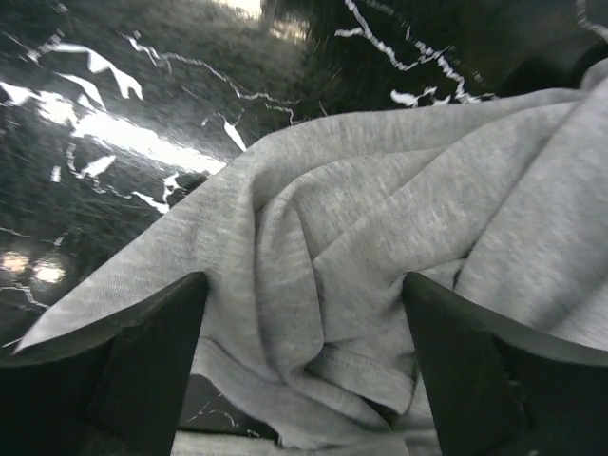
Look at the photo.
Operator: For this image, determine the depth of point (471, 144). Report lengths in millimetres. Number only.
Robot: 137
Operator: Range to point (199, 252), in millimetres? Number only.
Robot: 142
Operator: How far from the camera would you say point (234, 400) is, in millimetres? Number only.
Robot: 134
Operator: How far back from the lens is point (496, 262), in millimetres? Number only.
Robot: 138
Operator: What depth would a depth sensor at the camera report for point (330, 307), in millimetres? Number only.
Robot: 136
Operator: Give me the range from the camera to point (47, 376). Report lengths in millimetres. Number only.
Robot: 58
